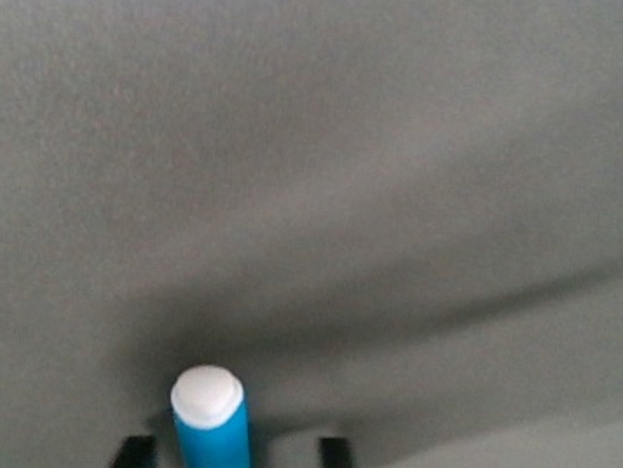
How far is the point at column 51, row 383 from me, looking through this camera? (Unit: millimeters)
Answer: ~144mm
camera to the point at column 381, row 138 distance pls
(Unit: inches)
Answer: ~4.7in
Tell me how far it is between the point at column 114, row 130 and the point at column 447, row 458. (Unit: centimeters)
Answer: ~11.3cm
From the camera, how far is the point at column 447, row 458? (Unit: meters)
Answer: ~0.168m
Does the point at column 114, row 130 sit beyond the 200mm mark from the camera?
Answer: no
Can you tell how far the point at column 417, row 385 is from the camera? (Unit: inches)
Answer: ~6.0in
